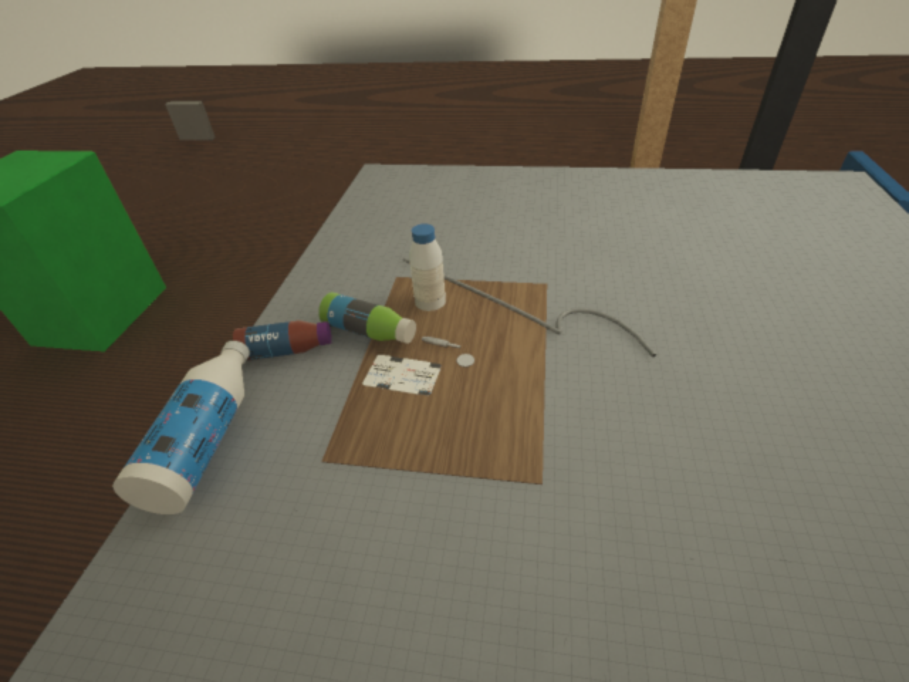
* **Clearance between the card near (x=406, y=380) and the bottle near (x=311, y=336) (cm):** 6.4
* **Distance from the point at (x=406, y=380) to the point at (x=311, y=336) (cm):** 13.8
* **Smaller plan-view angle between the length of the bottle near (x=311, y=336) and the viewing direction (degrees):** 84
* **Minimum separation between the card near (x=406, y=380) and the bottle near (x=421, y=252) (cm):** 10.0
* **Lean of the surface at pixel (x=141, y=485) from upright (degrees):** 1
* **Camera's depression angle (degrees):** 42
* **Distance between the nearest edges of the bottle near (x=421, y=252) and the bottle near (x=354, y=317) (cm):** 5.0
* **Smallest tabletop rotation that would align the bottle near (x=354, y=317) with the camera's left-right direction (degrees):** 26
